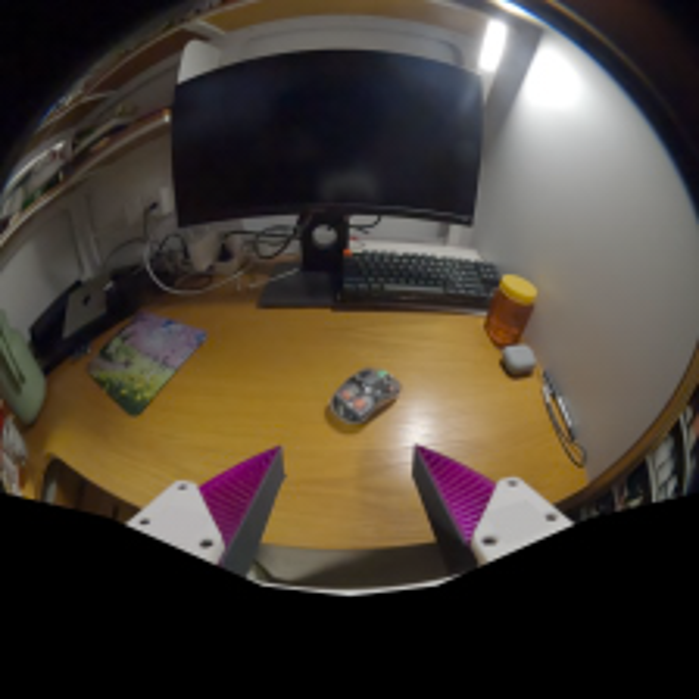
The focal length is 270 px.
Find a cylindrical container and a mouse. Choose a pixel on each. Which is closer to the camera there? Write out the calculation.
Cylindrical container: pixel (510, 310), depth ≈ 42.3 cm
Mouse: pixel (366, 394), depth ≈ 34.7 cm
Comparison: 34.7 < 42.3
Answer: mouse
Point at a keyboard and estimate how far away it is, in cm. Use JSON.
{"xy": [369, 279], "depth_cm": 50.5}
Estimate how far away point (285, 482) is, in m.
0.281
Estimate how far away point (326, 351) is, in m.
0.441
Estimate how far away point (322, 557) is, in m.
0.771
